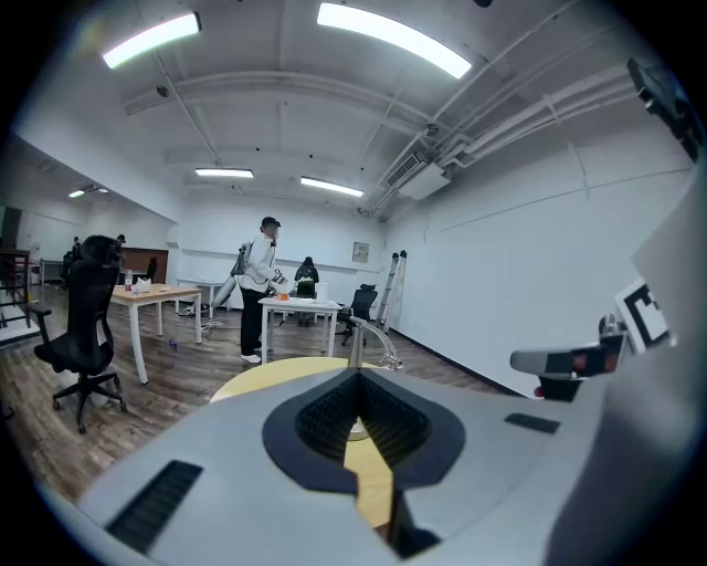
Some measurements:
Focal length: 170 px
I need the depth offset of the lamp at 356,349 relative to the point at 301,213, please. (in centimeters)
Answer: -384 cm.
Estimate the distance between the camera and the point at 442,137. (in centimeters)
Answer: 183 cm.
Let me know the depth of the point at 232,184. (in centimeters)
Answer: 313 cm.
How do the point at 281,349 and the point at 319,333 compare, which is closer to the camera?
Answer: The point at 281,349.
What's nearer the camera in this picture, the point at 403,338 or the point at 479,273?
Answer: The point at 479,273.
